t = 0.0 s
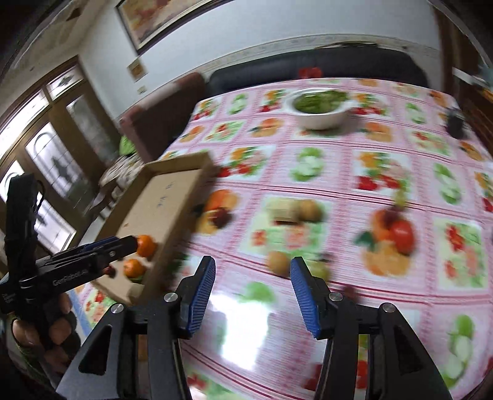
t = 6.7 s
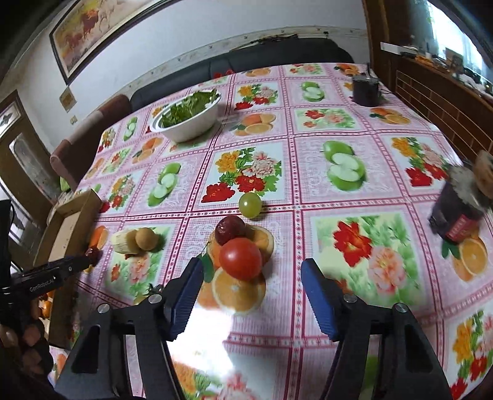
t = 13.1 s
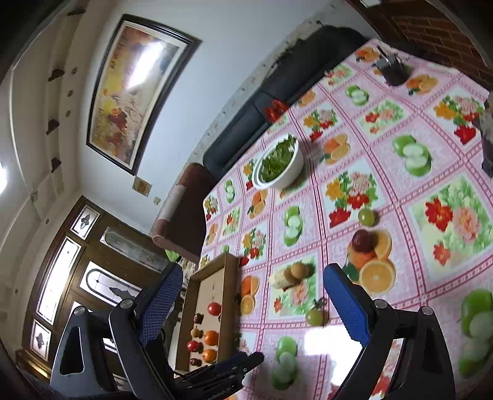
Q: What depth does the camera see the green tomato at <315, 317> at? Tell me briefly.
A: 0.196 meters.
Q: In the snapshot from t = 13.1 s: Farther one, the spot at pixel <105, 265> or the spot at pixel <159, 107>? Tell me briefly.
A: The spot at pixel <105, 265>, by depth.
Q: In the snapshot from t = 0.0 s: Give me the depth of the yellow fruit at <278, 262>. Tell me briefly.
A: Close to 0.184 meters.
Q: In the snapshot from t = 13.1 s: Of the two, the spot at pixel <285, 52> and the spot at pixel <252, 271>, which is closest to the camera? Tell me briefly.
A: The spot at pixel <252, 271> is in front.
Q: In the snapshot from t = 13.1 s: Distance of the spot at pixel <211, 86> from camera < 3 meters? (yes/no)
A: Yes.
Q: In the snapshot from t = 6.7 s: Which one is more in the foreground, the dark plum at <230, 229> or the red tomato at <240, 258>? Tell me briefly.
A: The red tomato sits closer.
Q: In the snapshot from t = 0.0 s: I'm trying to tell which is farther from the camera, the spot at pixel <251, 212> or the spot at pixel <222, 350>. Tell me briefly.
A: The spot at pixel <251, 212>, I'd say.
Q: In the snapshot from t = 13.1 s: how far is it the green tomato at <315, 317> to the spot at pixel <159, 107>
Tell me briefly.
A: Straight line: 2.058 meters.
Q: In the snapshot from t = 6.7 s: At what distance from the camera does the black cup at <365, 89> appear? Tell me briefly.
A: Somewhere near 0.251 meters.
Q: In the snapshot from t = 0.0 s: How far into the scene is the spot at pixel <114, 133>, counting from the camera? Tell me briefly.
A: That's 2.460 meters.
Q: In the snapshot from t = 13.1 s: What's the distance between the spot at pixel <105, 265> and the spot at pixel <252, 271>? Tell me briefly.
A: I get 3.256 meters.
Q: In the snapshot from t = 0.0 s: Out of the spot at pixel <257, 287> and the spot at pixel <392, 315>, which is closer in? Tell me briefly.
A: That would be the spot at pixel <392, 315>.
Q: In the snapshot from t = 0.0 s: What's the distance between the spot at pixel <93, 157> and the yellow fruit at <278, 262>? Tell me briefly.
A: Close to 3.417 meters.
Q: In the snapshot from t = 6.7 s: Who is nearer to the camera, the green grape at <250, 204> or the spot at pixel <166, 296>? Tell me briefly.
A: Pretty sure it's the spot at pixel <166, 296>.
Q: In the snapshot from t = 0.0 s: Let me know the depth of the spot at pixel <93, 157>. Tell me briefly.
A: The camera is 2.184 meters from the spot at pixel <93, 157>.
